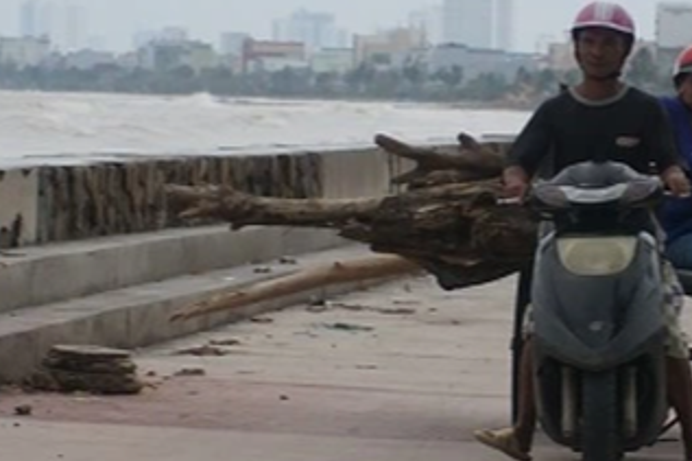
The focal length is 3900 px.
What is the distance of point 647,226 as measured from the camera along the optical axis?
1388 cm

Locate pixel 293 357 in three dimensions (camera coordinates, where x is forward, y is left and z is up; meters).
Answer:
(19.97, 0.27, -0.65)

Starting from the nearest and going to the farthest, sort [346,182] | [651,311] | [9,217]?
[651,311], [9,217], [346,182]

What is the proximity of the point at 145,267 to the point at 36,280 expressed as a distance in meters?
2.90

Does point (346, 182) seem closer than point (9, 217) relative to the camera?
No

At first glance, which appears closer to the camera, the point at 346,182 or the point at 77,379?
the point at 77,379

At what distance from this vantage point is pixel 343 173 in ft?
100

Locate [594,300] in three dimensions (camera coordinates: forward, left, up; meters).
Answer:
(13.39, -0.85, -0.24)

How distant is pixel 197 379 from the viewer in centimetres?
1805

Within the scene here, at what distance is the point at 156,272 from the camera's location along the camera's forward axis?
72.0ft

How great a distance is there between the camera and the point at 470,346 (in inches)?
836

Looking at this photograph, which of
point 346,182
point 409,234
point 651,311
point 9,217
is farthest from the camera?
point 346,182

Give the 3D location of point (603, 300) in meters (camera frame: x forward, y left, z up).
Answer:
(13.38, -0.88, -0.24)

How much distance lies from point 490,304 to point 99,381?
9.07 m

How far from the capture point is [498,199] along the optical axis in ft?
50.8

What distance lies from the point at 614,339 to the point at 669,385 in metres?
0.71

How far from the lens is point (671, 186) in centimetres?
1389

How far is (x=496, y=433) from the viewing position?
1456 cm

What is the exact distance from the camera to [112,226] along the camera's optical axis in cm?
2239

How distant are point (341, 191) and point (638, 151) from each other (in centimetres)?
1622

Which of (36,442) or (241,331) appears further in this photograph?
(241,331)

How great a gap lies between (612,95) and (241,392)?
361 cm

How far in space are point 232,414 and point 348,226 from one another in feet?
3.03
